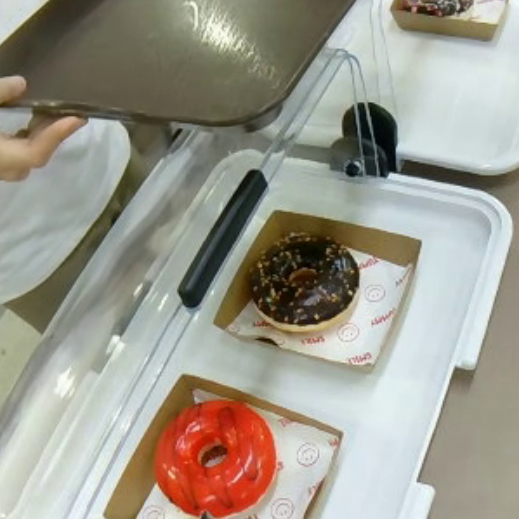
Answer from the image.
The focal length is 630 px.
1. Would 'it's to the right of the red donut at pixel (224, 488)' be a correct hint for locating the chocolate donut at pixel (306, 276) in this photo?
yes
2. In the picture, if the chocolate donut at pixel (306, 276) slid a little to the left, would the sideways gap between the chocolate donut at pixel (306, 276) and the red donut at pixel (224, 488) widen?
no
3. If you slide a card upward over the picture from the bottom, which of the chocolate donut at pixel (306, 276) or the red donut at pixel (224, 488) disappears later?
the chocolate donut
